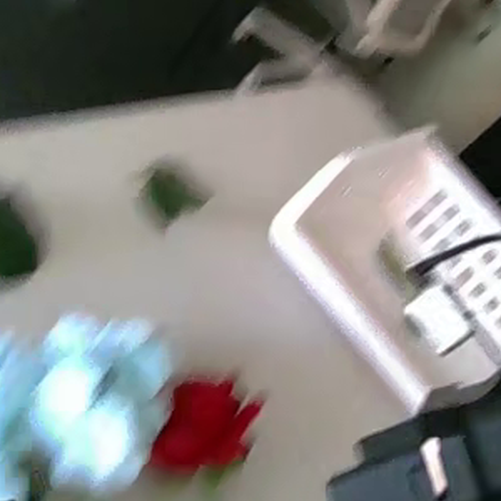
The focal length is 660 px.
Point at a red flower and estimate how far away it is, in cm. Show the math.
Location: (201, 421)
Endpoints: (193, 472), (220, 379)
Apparent span = sqrt((220 - 193)^2 + (472 - 379)^2) = 97 px
Real span ≈ 6.7 cm
Distance = focal length * real span / apparent span = 660 * 6.7 / 97 = 45.6 cm
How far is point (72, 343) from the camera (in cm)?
40.2
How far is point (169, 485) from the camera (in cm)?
46.7
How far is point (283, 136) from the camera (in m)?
0.881
